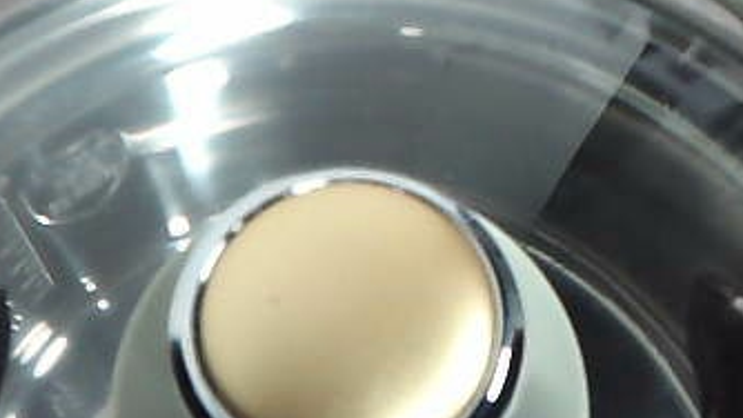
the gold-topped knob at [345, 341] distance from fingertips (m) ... 0.005
